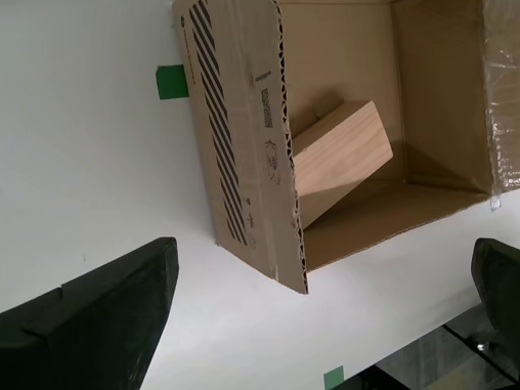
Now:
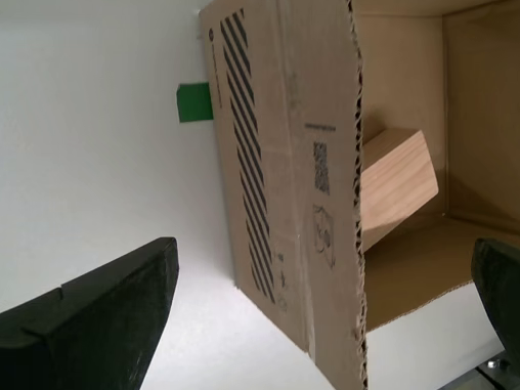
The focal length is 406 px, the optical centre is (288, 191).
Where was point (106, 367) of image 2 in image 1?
on the gripper
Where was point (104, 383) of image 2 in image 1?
on the gripper
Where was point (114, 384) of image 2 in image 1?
on the gripper
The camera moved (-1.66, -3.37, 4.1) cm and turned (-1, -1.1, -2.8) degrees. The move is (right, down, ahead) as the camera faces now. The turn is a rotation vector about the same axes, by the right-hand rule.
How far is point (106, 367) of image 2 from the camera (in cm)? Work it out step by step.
Match in image 1: it moves with the camera, so can't triangulate
Depth by eye ≈ 7.3 cm
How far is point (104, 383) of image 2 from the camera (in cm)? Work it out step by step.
Match in image 1: it moves with the camera, so can't triangulate
Depth by eye ≈ 7.2 cm
